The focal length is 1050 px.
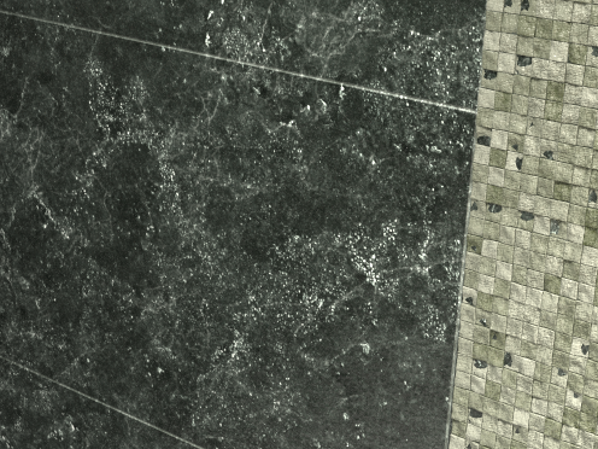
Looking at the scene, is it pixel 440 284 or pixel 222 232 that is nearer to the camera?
pixel 440 284

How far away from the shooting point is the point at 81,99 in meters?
1.57

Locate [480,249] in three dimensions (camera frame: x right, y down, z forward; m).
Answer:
(0.20, 0.03, 1.15)

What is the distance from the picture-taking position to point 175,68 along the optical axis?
1.43m

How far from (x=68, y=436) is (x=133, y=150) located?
1.66 feet

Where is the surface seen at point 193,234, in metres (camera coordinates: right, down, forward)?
(-0.14, 0.01, 1.47)

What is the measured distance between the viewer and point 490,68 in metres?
1.10

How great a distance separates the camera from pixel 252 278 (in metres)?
1.41

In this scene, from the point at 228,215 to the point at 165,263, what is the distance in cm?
15

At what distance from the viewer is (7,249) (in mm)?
1757

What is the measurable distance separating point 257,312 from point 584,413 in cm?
48

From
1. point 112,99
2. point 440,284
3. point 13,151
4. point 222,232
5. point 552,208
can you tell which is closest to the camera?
point 552,208

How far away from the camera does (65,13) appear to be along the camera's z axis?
5.11 ft

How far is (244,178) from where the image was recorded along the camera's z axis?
1.38 meters

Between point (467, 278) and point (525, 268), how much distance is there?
8 centimetres

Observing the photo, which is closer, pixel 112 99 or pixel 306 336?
pixel 306 336

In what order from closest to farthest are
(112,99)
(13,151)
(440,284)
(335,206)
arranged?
(440,284) → (335,206) → (112,99) → (13,151)

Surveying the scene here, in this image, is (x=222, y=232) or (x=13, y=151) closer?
(x=222, y=232)

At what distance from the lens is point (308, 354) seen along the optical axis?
1365 millimetres

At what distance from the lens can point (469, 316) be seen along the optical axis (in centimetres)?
118

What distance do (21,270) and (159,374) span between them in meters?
0.32

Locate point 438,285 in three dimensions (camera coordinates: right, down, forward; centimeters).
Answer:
(16, 7, 120)

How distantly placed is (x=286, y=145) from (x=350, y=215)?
12 cm
